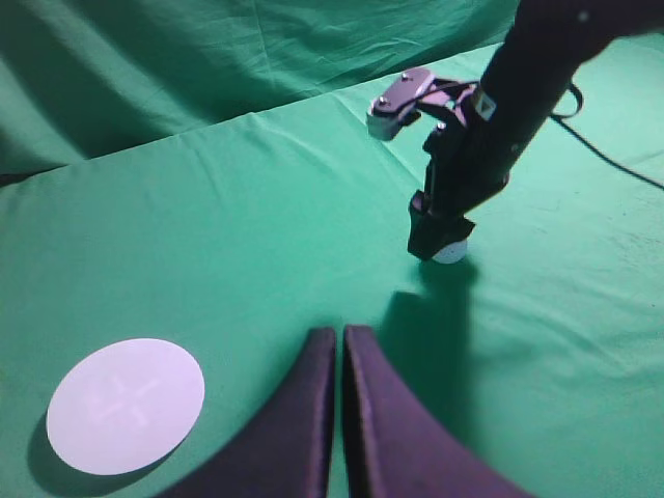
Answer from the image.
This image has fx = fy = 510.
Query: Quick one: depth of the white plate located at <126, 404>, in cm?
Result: 41 cm.
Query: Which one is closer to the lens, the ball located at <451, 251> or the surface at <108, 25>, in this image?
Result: The ball located at <451, 251>.
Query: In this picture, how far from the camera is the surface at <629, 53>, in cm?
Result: 78 cm.
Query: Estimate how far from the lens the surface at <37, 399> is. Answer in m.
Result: 0.42 m.
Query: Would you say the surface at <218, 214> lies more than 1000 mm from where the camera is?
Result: Nope.
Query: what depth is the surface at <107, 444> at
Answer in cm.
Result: 38 cm.
